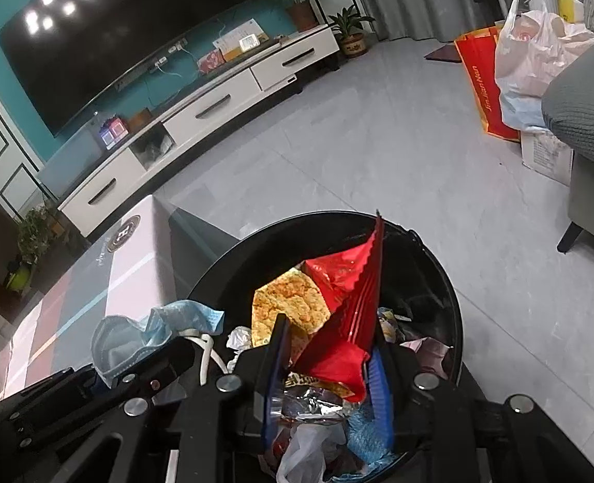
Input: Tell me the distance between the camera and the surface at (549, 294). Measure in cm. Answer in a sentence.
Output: I'd estimate 49.1 cm.
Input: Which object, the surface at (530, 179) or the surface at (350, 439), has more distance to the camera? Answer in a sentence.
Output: That would be the surface at (530, 179).
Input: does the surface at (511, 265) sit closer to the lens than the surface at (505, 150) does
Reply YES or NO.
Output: YES
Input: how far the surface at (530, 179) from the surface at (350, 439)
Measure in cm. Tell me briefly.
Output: Roughly 84.8 cm in a straight line.
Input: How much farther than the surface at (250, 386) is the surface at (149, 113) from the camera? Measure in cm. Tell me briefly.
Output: By about 156.9 cm.
